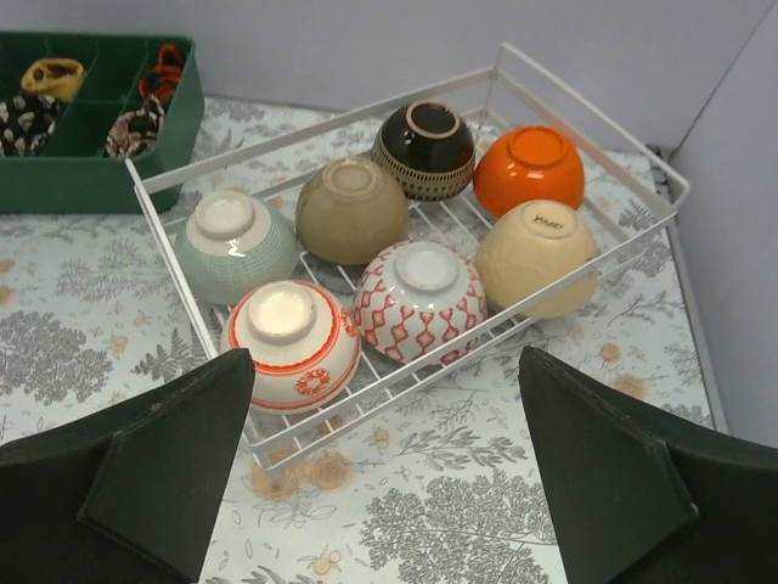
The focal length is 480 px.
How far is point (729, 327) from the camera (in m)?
0.478
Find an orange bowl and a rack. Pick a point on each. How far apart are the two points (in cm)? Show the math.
Orange bowl: pixel (533, 163), depth ≈ 45.0 cm
Rack: pixel (360, 398), depth ≈ 31.3 cm
Difference in the image plane ≈ 24.7 cm
Depth difference = 45.0 - 31.3 = 13.7 cm
Straight-line distance = √(difference in the image plane² + depth difference²) = √(24.7² + 13.7²) = 28.2 cm
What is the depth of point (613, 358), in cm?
45.4
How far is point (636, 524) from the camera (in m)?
0.078
